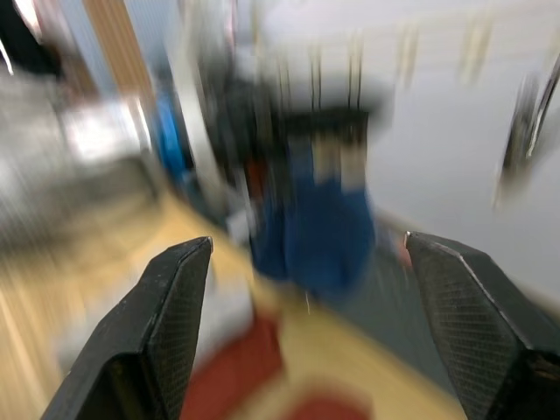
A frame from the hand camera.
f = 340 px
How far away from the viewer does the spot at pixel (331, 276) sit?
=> About 34.4 centimetres
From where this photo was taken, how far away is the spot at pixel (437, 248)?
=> About 8.7 centimetres
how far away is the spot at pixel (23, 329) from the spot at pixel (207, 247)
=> About 42.1 centimetres
